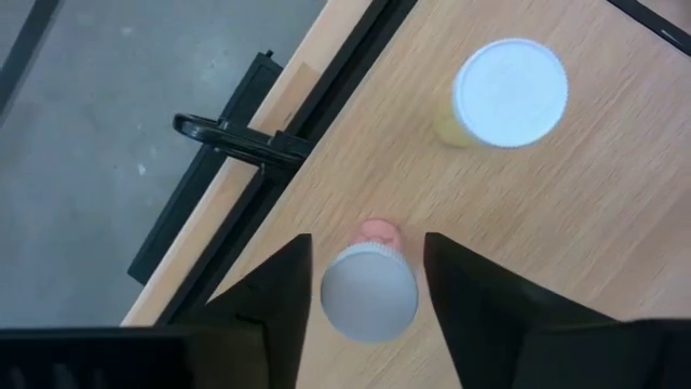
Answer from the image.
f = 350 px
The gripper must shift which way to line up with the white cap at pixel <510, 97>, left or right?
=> Confirmed: right.
